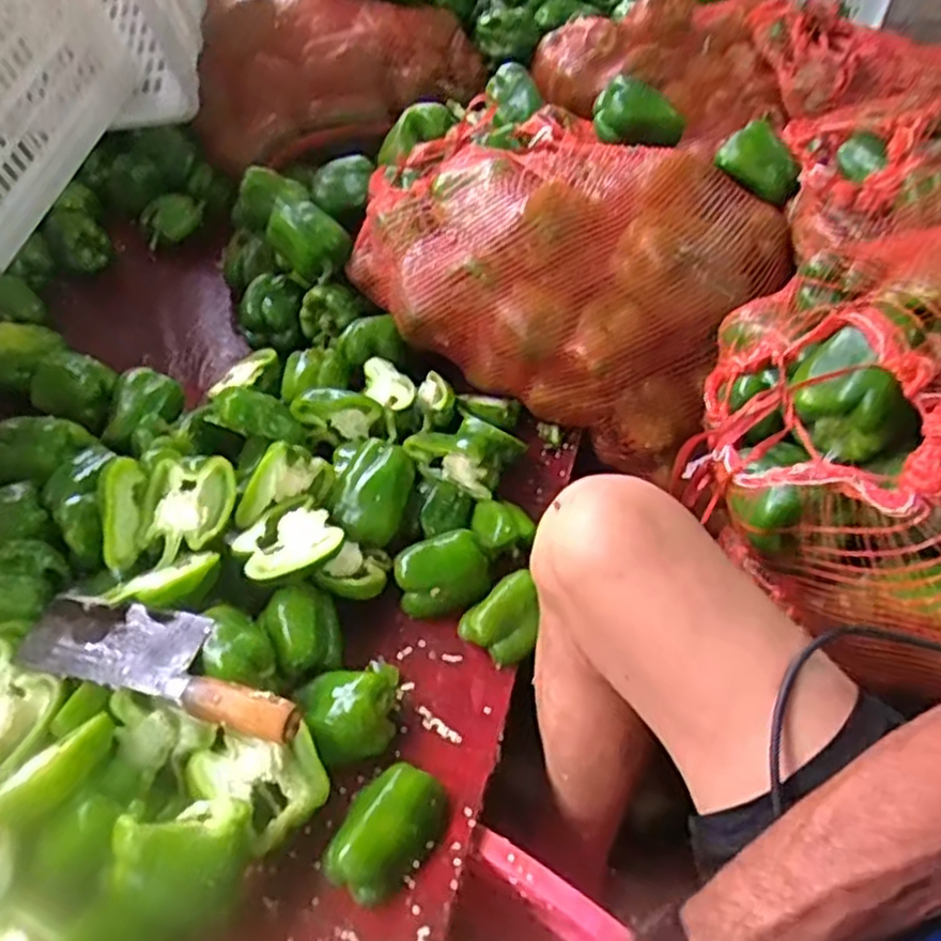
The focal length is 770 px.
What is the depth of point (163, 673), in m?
0.529
